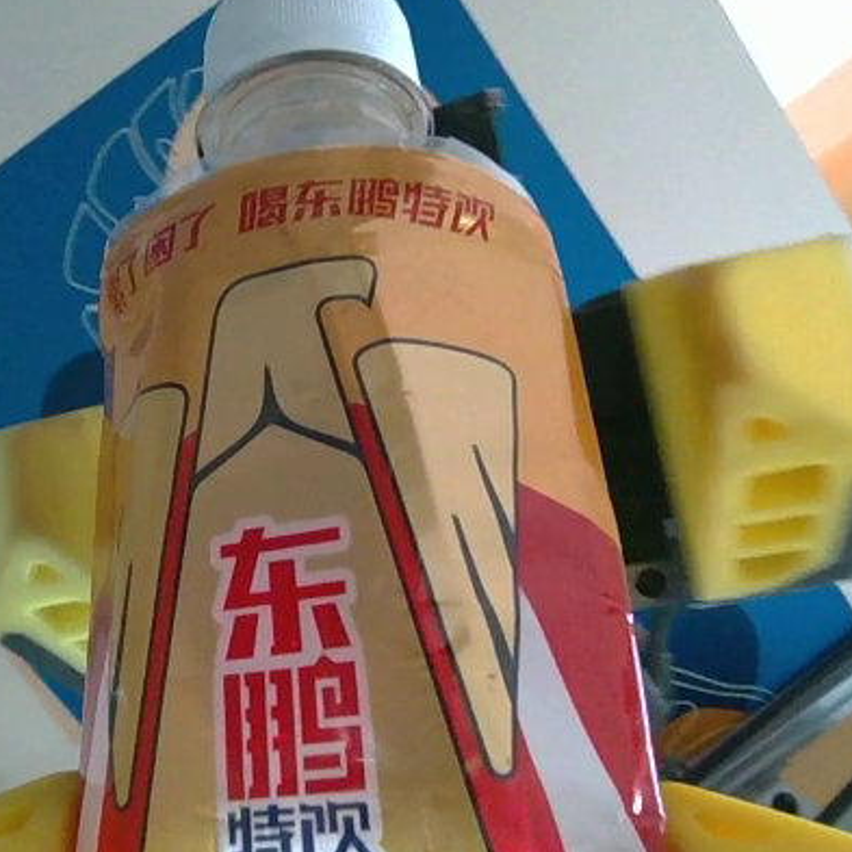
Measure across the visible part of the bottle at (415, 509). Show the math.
Physical span ≈ 5.3 cm
Opposite edges: (100, 509), (610, 509)
Span in the image = 610 − 100 = 510 px
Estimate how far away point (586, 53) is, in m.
0.699
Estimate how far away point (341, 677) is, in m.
0.073
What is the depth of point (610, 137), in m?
0.712
